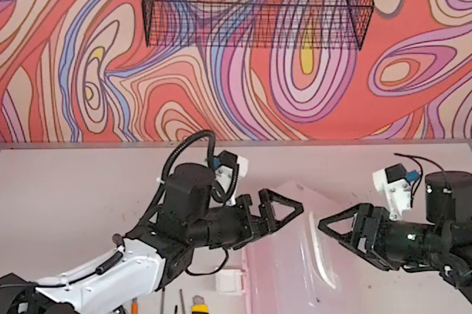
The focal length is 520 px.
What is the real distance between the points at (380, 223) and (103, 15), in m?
0.68
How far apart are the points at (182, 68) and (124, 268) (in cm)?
63.9
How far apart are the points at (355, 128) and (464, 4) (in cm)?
35.8
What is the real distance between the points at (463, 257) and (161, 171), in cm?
38.5
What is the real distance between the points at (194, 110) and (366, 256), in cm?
61.1
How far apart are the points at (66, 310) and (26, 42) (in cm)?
76.3
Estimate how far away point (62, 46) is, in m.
1.08
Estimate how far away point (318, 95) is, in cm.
119.4
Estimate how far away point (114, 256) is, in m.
0.60
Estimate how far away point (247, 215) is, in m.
0.76
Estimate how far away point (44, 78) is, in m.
1.14
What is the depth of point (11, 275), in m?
0.52
